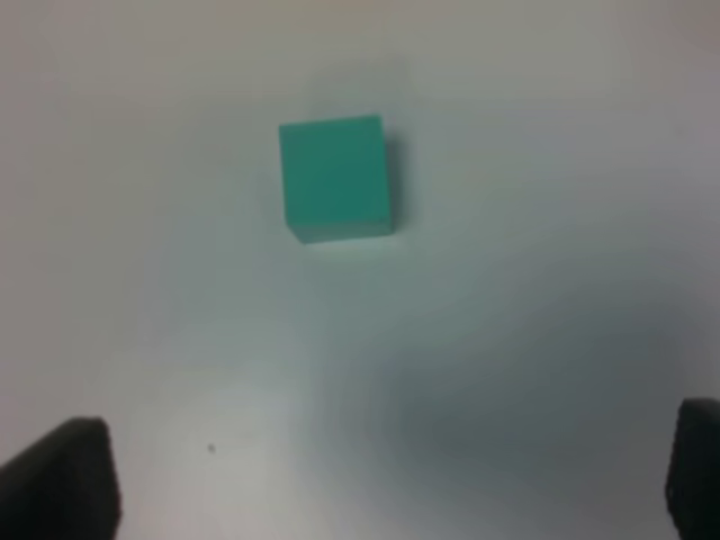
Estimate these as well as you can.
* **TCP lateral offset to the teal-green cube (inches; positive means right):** -0.3
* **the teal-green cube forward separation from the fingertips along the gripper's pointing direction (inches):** 6.1
